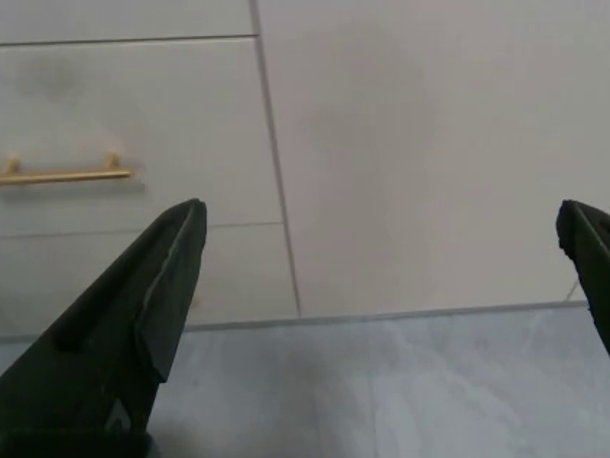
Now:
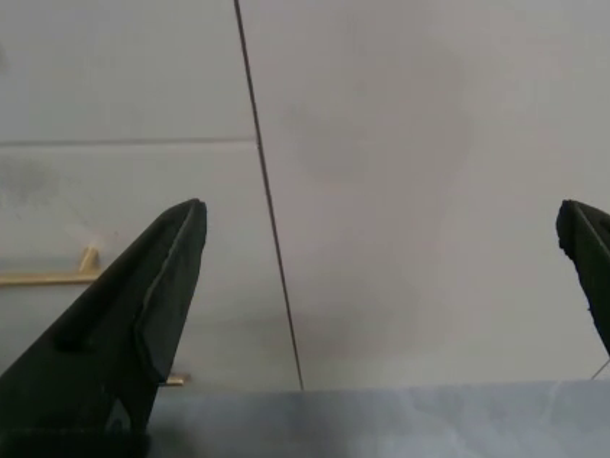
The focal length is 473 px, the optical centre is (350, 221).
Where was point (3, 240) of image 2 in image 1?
[35, 145]
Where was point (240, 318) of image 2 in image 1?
[242, 235]
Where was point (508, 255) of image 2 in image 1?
[477, 161]
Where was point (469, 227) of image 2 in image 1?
[440, 130]
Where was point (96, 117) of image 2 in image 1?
[120, 14]
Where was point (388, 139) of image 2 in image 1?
[364, 35]
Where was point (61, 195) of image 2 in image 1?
[87, 96]
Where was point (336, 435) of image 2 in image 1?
[332, 365]
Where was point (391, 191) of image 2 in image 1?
[369, 91]
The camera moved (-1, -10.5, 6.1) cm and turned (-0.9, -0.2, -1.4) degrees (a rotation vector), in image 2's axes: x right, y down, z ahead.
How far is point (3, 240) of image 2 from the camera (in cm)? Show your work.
In image 1: (35, 145)
Lens distortion: small
Corrected for the turn = (35, 145) rotated by (0.9, 0.2, 1.4) degrees = (39, 130)
Disparity in y = 130 - 240 = -110 px
Pixels from centre = 130 - 221 = -91 px
Depth = (focal length * move down - pixels from centre * move ahead) / disparity = (473 * (-10.5) - (-91) * 6.1) / (-110) = (-4966.5 - (-555.1)) / (-110) = -4411.4 / (-110) = 40.1 cm
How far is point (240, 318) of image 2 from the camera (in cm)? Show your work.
In image 1: (242, 235)
Lens distortion: small
Corrected for the turn = (242, 235) rotated by (0.9, 0.2, 1.4) degrees = (244, 225)
Disparity in y = 225 - 318 = -93 px
Pixels from centre = 225 - 221 = 4 px
Depth = (focal length * move down - pixels from centre * move ahead) / disparity = (473 * (-10.5) - 4 * 6.1) / (-93) = (-4966.5 - 24.4) / (-93) = -4990.9 / (-93) = 53.7 cm
